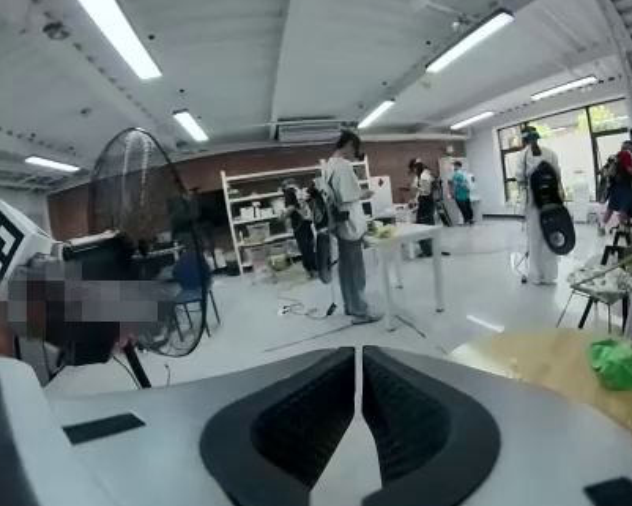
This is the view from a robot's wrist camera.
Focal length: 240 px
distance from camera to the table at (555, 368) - 0.30 metres
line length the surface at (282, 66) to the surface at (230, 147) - 2.69 metres
